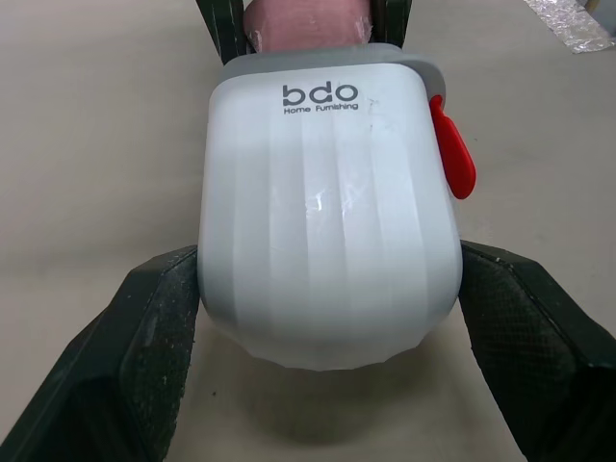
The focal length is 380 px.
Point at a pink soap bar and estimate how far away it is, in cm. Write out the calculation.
Position in the image: (276, 24)
Endpoints: (244, 25), (371, 25)
Size in the image = 371 − 244 = 127 px
Physical size ≈ 4.2 cm
Distance from the camera = focal length × physical size ÷ size in the image = 380 × 4.2 ÷ 127 = 12.6 cm
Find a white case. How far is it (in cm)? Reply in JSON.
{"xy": [330, 257], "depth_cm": 7.5}
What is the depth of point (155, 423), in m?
0.065
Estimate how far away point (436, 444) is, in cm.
8.7
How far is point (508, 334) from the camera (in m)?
0.072
